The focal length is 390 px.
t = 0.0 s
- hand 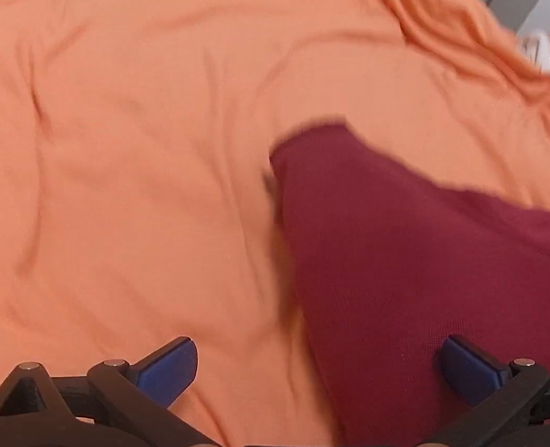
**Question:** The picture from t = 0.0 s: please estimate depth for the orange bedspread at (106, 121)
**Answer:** 11.4 inches

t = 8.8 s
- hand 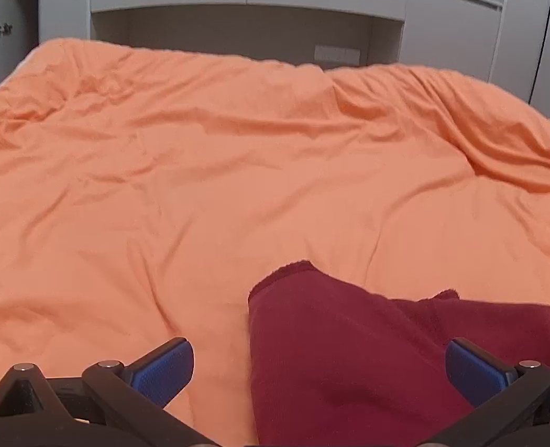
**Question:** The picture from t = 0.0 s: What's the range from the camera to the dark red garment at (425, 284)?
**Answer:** 6.5 inches

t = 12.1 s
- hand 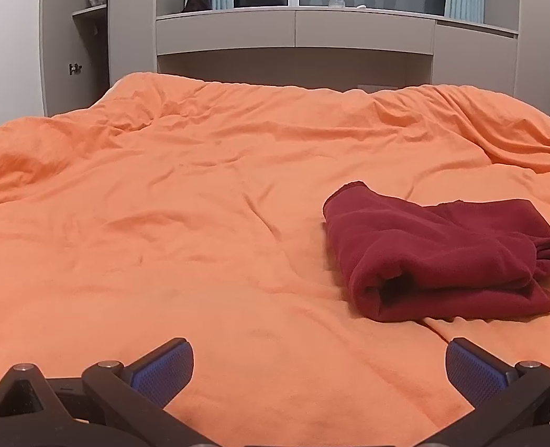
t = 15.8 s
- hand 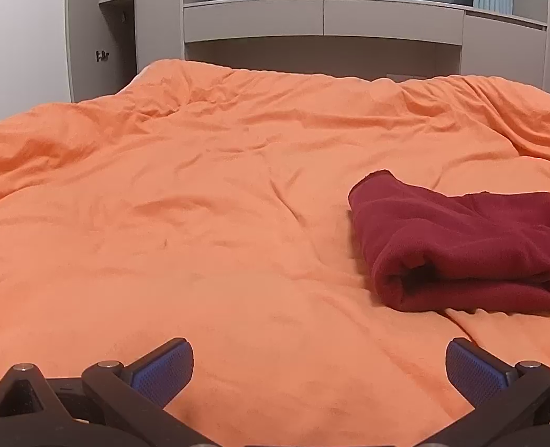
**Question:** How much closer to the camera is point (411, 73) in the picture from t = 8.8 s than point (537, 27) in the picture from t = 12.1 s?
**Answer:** 28.8 inches

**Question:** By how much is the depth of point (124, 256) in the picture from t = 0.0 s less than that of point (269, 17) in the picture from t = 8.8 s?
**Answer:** 56.7 inches

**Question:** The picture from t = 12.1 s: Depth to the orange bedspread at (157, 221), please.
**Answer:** 20.7 inches

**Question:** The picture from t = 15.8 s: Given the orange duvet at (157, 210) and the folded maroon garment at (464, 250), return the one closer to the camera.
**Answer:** The folded maroon garment

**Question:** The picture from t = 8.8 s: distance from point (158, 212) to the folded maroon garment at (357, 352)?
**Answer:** 13.3 inches

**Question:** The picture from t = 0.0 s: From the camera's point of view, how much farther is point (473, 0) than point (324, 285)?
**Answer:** 19.0 inches

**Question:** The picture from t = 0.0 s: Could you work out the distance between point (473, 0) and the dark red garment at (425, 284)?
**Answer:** 31.9 inches

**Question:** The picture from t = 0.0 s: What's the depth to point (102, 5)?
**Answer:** 15.9 inches

